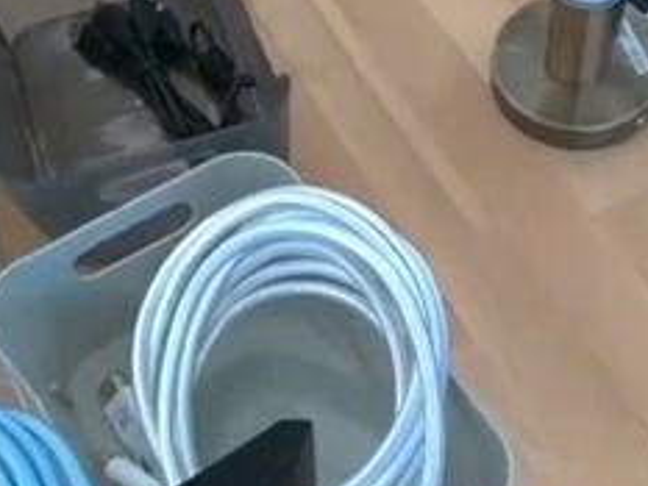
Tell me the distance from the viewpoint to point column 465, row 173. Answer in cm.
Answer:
I'd estimate 48.9 cm.
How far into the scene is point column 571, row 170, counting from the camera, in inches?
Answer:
I'd say 19.1 in.
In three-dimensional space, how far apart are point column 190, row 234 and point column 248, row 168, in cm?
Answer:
Somewhere around 4.4 cm.
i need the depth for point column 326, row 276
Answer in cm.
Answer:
I'd estimate 36.4 cm.
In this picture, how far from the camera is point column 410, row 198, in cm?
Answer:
Estimated at 48.3 cm.
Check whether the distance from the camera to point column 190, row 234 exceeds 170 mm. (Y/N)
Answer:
Y
